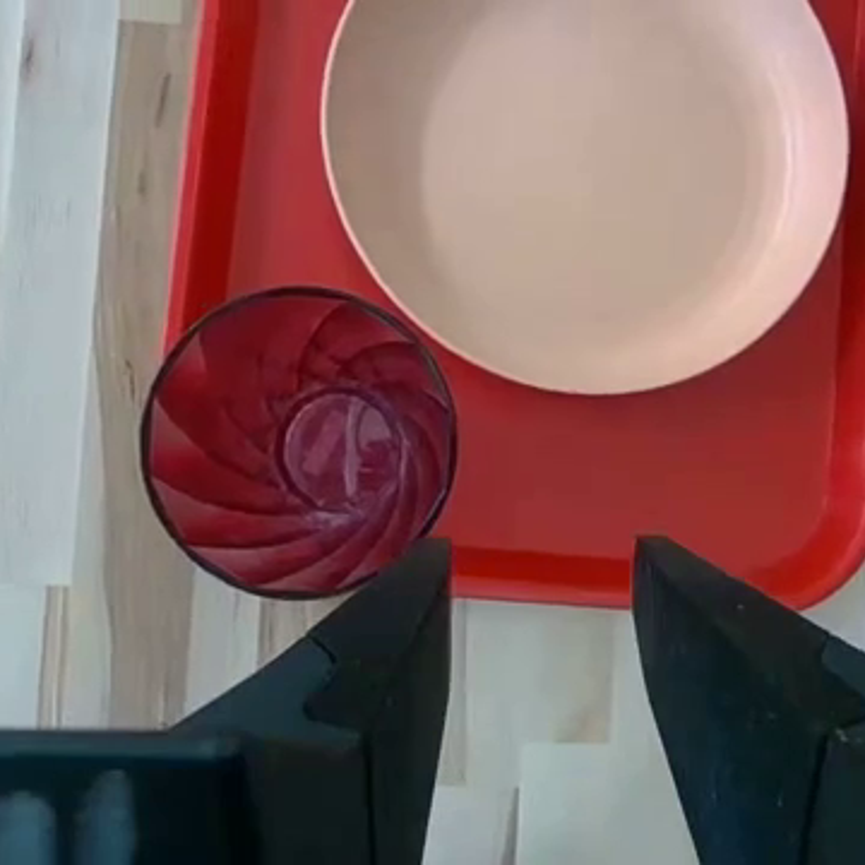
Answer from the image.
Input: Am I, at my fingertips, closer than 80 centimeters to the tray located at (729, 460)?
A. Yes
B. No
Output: A.
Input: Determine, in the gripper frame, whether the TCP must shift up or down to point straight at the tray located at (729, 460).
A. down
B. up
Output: A.
